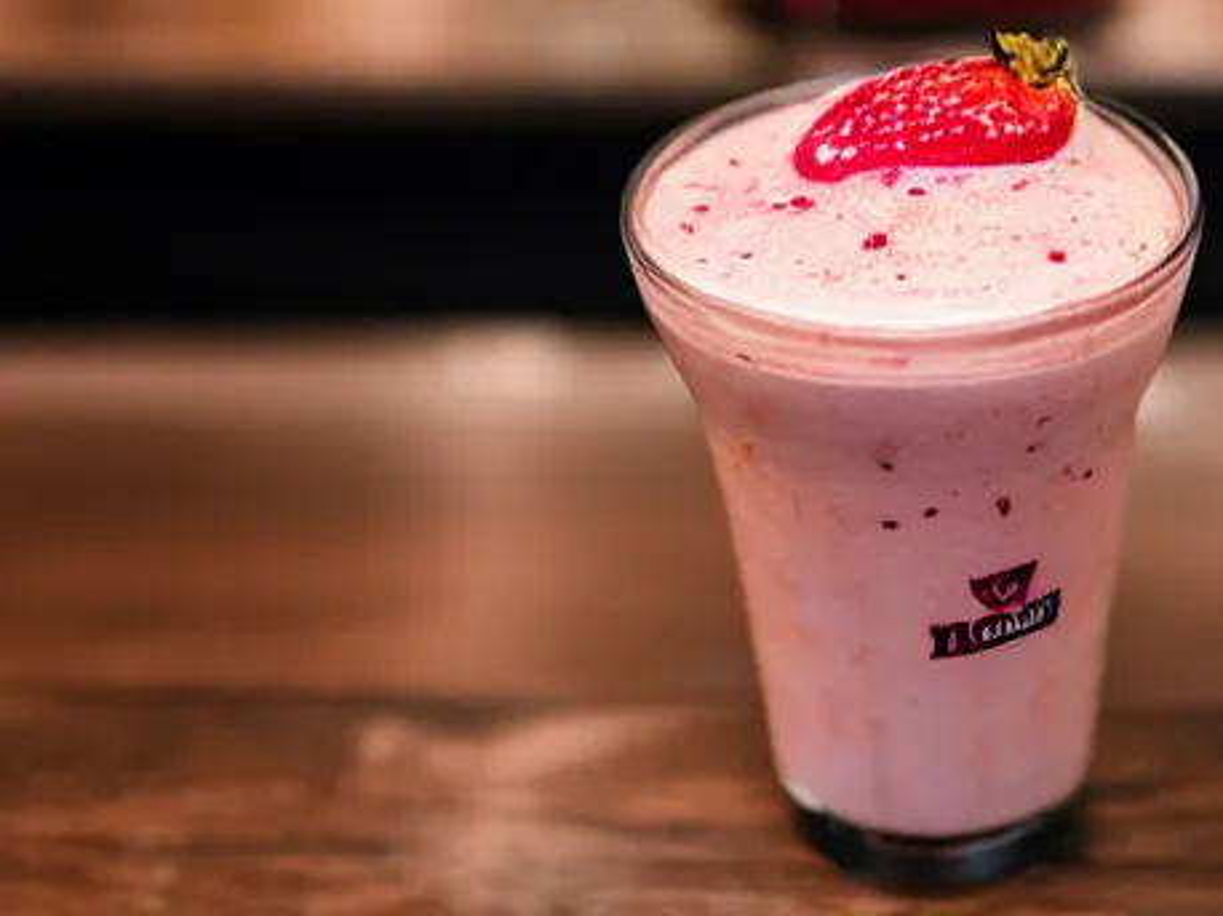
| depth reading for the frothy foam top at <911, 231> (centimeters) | 50 |
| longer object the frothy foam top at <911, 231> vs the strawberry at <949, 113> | frothy foam top |
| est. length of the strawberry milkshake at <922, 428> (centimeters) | 13 |
